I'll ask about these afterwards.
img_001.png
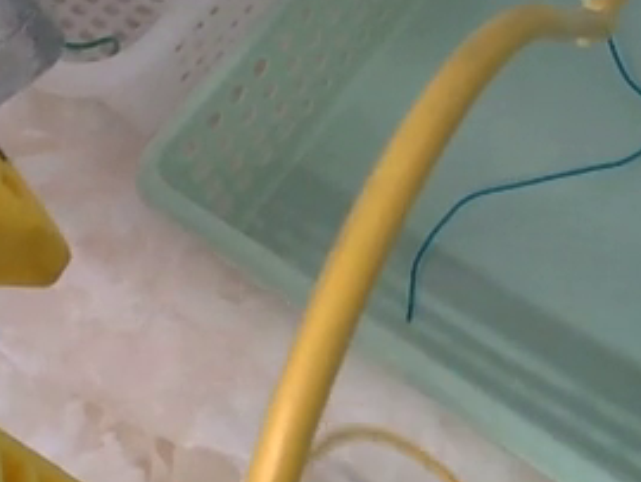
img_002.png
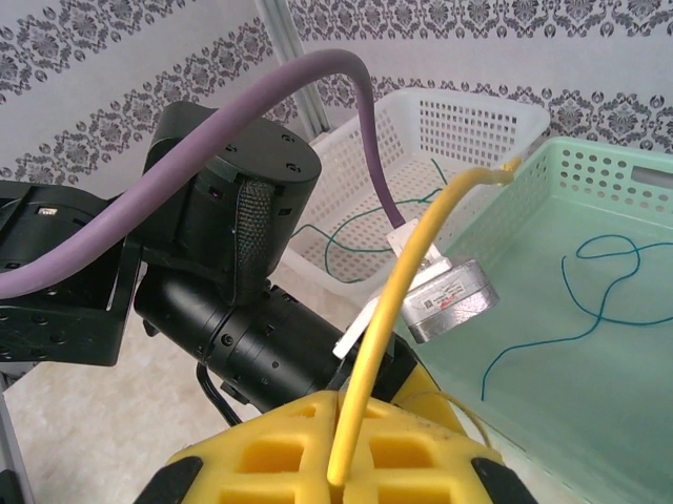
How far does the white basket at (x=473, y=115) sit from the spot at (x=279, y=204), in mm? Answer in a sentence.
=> The distance separating the spot at (x=279, y=204) and the white basket at (x=473, y=115) is roughly 490 mm.
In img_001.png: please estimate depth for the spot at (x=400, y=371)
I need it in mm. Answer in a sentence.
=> The distance between the camera and the spot at (x=400, y=371) comes out to 305 mm.
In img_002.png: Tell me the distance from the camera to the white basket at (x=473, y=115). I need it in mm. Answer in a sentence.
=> The white basket at (x=473, y=115) has a depth from the camera of 568 mm.
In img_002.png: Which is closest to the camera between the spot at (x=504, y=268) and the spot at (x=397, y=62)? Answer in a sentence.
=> The nearer to the camera, of the spot at (x=504, y=268) and the spot at (x=397, y=62), is the spot at (x=504, y=268).
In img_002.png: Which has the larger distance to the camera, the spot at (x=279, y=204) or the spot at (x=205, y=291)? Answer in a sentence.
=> Of the spot at (x=279, y=204) and the spot at (x=205, y=291), the one farther from the camera is the spot at (x=205, y=291).
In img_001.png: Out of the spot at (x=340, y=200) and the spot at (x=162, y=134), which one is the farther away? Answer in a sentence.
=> Between the spot at (x=340, y=200) and the spot at (x=162, y=134), the object deeper in the scene is the spot at (x=340, y=200).
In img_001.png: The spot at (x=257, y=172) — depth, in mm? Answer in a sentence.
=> The image puts the spot at (x=257, y=172) at a depth of 404 mm.
